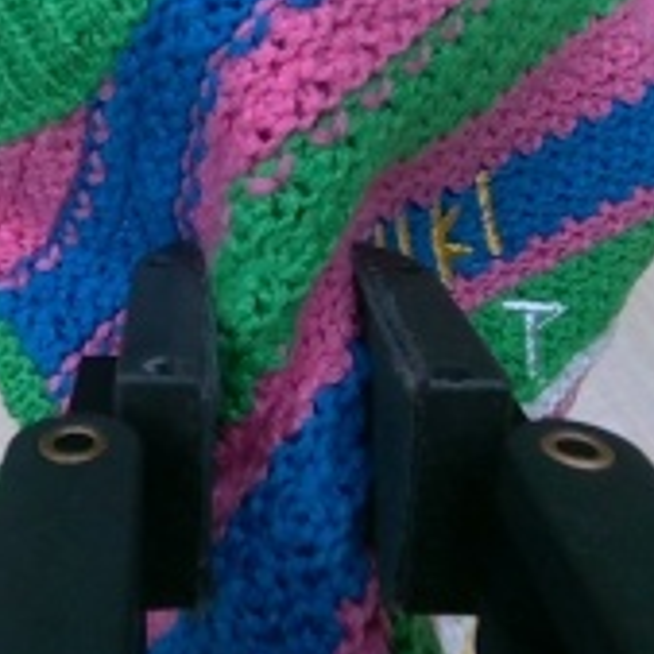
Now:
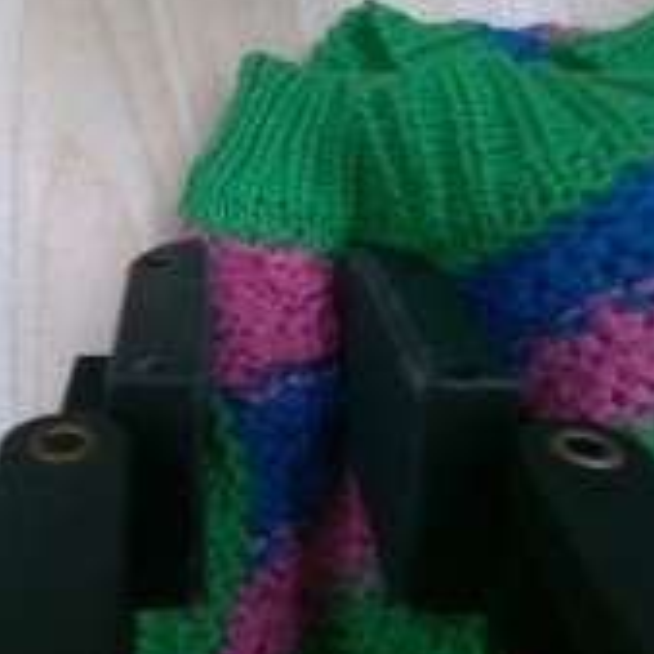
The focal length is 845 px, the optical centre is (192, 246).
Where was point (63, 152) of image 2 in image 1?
out of view
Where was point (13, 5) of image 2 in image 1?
out of view
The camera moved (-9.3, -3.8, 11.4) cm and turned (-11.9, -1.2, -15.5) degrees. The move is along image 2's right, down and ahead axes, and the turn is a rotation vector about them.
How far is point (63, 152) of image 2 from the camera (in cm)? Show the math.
In image 1: out of view, so can't triangulate
Depth by eye ≈ 12.7 cm
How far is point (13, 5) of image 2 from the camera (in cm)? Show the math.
In image 1: out of view, so can't triangulate
Depth by eye ≈ 13.5 cm
